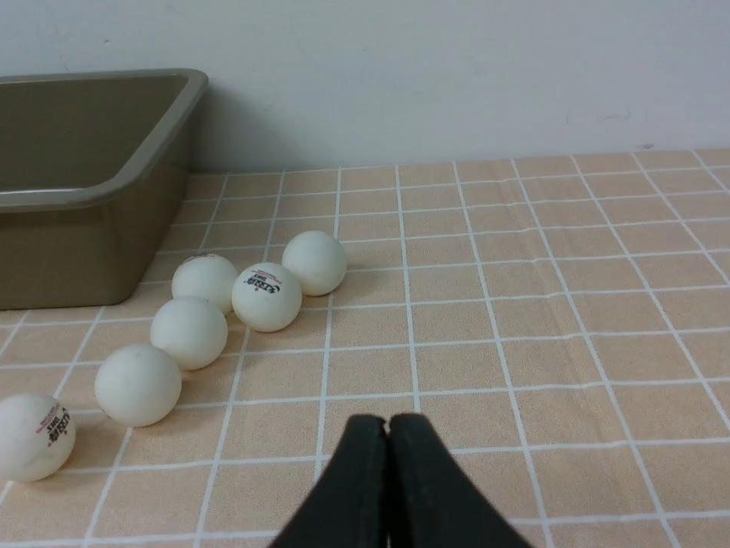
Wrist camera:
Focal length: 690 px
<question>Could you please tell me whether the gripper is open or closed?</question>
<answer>The gripper appears to be closed, with its dark fingertips together.</answer>
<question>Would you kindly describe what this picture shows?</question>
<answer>Several white balls, some with printed markings, lie on a tan surface with a white grid beside a brownish-grey container, with a pale wall behind and dark gripper fingers at the bottom edge.</answer>
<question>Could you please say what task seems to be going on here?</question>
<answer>The robot may be about to pick up the white balls, perhaps to put them in the container.</answer>
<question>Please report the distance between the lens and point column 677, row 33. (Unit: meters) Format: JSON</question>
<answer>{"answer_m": 0.510}</answer>
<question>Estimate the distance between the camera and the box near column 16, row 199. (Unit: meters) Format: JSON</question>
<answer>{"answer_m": 0.361}</answer>
